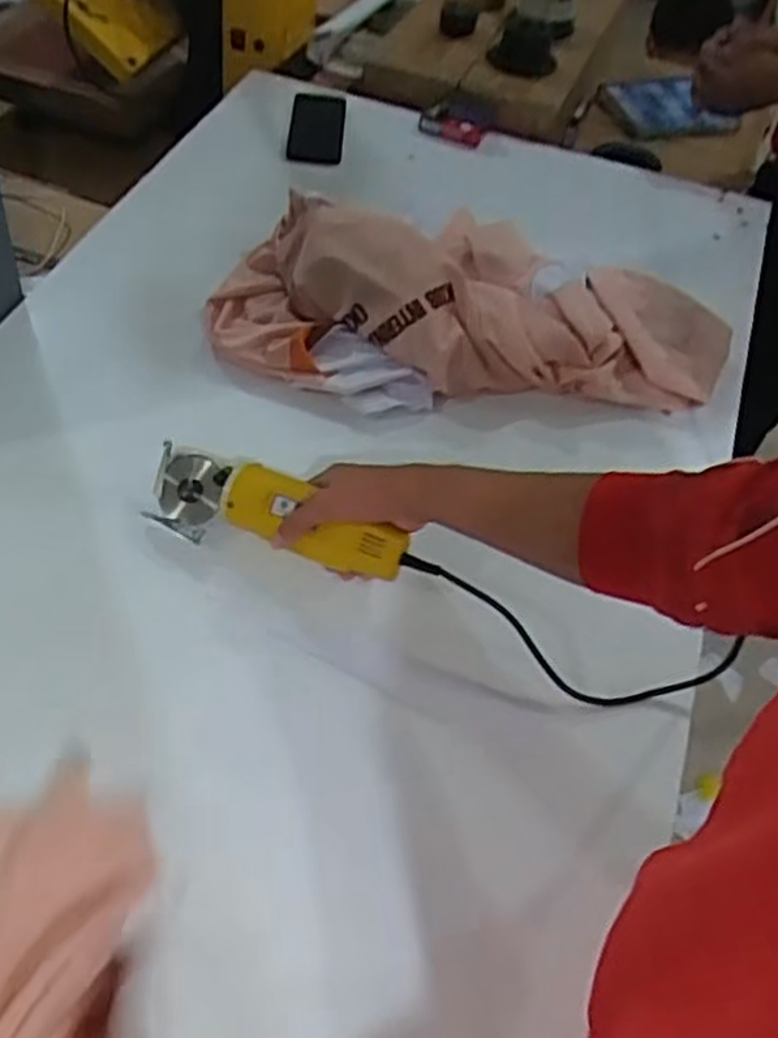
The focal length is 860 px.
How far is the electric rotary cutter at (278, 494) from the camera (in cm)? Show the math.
Edges: (153, 486), (409, 545)
Real size across the line of sight ~ 23.6 cm
Apparent size = sqrt((409 - 153)**2 + (545 - 486)**2) = 263 px
Depth = focal length * real size / apparent size = 860 * 23.6 / 263 = 77.2 cm
